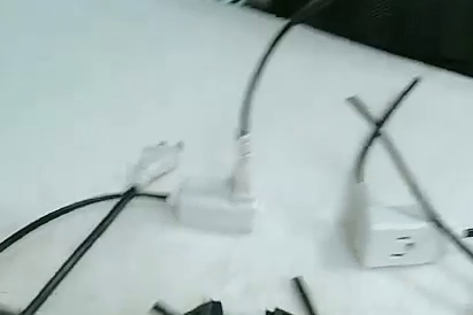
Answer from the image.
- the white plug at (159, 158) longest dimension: 1.6 inches.
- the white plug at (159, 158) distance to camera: 13.7 inches.
